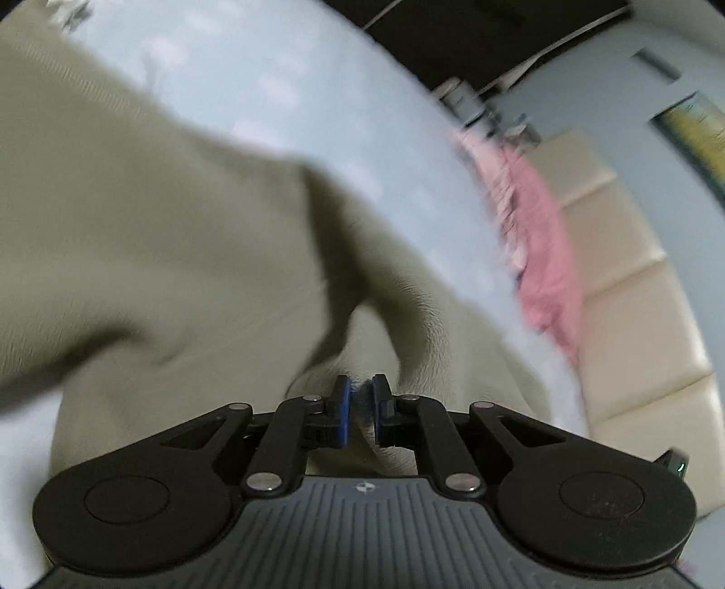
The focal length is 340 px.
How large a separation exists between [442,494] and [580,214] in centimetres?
152.1

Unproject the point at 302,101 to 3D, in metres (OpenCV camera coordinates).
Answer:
(-0.087, -0.285, 0.409)

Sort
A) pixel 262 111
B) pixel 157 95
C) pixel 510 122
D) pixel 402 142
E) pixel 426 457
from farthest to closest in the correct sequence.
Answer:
pixel 510 122, pixel 402 142, pixel 262 111, pixel 157 95, pixel 426 457

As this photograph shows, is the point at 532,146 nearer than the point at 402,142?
No

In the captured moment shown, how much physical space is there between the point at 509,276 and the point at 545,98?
66.65 inches

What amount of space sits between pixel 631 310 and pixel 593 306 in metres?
0.159

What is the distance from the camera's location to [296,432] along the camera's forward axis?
8.2cm

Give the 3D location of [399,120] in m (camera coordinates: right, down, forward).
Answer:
(0.080, -0.423, 0.695)

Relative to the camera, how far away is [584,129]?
137.1cm

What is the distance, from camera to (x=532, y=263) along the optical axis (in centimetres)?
85.3

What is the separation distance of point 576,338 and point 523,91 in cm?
181.1

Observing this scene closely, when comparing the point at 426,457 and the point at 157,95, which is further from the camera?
the point at 157,95

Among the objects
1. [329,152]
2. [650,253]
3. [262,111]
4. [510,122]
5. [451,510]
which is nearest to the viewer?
[451,510]

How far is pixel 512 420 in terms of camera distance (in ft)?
0.287

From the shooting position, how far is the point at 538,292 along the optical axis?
0.813 metres

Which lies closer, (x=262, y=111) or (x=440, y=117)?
(x=262, y=111)

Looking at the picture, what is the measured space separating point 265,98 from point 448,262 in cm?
36.1

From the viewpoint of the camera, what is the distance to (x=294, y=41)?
499 millimetres

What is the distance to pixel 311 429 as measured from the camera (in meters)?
0.096

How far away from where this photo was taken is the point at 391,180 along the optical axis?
501 mm

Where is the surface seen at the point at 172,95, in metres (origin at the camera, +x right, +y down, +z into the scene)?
(-0.182, -0.199, 0.238)

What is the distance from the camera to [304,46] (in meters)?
0.519

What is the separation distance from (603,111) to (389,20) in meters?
1.365
